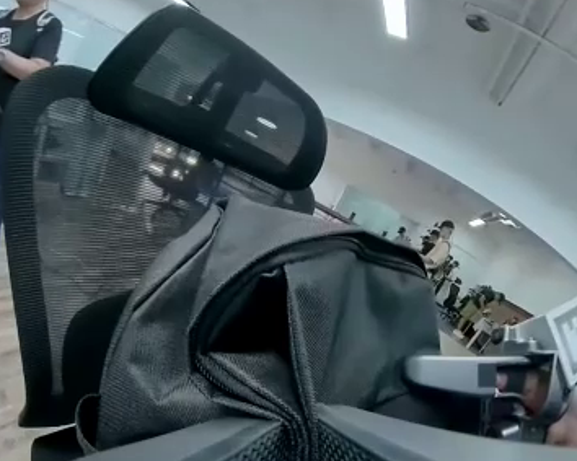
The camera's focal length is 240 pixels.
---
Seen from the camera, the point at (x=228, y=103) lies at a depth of 0.36 metres.
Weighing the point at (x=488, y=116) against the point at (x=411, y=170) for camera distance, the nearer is the point at (x=488, y=116).
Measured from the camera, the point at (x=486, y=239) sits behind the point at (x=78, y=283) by 4.63 metres.
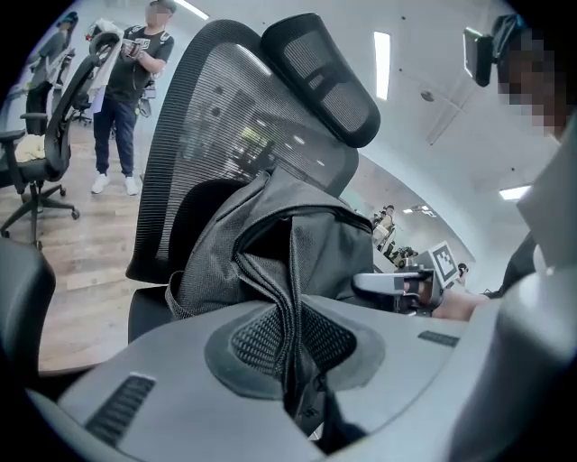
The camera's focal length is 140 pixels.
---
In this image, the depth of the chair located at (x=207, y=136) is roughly 0.18 metres.
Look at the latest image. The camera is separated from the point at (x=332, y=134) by 0.32 metres.
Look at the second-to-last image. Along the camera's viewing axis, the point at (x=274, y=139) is 0.42 metres out.
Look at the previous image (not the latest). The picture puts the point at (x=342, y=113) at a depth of 3.45 metres.
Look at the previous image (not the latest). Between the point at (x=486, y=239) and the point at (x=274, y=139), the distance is 6.49 metres.
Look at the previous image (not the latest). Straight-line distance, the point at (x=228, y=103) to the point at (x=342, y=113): 3.53 metres.
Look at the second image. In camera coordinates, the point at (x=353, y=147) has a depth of 0.35 metres.
